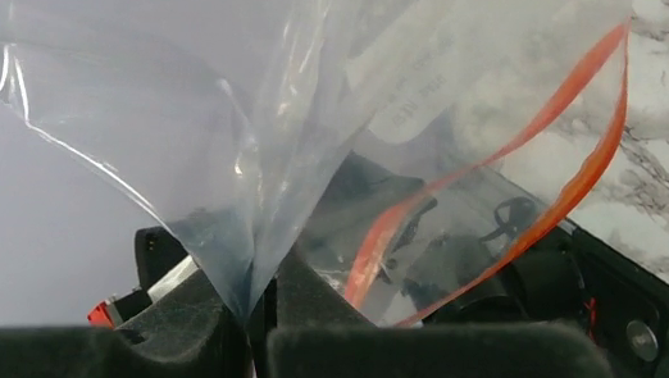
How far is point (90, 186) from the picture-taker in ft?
2.157

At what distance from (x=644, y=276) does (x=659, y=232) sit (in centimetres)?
4.3

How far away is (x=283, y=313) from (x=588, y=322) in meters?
0.482

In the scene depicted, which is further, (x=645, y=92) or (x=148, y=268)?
(x=645, y=92)

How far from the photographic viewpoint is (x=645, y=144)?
0.413 meters

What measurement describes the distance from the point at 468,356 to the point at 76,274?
29.52 inches

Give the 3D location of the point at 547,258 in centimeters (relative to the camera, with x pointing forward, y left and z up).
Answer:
(50.0, -18.3, -5.9)

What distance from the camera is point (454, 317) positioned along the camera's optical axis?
1.513ft

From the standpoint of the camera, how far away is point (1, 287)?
0.669 meters

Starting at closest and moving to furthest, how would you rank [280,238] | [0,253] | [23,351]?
1. [23,351]
2. [280,238]
3. [0,253]

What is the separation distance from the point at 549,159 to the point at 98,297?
0.570 m

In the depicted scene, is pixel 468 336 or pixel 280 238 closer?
pixel 468 336

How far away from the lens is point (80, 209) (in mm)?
665

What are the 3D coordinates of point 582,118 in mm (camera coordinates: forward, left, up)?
(471, -203, 59)

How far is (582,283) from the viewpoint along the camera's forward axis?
494 mm

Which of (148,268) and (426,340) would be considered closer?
(426,340)

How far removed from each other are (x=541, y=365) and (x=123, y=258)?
0.735 meters

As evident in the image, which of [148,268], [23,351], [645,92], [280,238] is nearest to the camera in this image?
[23,351]

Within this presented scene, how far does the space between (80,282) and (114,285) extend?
0.044 m

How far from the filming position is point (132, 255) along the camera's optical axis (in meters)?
0.707

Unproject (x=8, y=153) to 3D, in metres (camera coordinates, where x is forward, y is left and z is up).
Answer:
(0.612, 0.379, 0.041)

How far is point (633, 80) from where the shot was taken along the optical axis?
1.346ft

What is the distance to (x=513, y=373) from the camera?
0.111 ft
